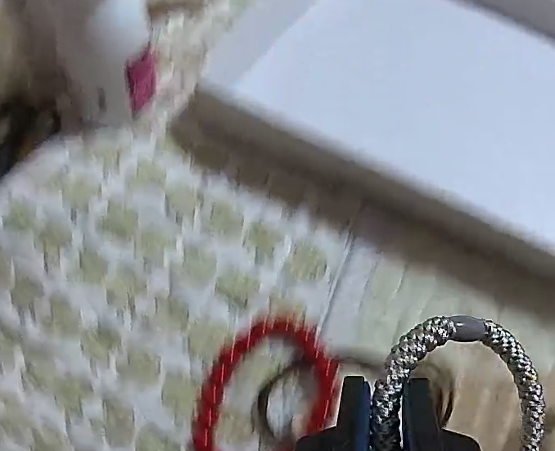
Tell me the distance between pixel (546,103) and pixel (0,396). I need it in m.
0.346m
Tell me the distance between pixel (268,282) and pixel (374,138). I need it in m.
0.098m
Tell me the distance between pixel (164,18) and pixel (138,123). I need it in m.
0.098m
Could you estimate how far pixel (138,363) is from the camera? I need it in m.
0.207m
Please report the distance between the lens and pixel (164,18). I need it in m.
0.316m
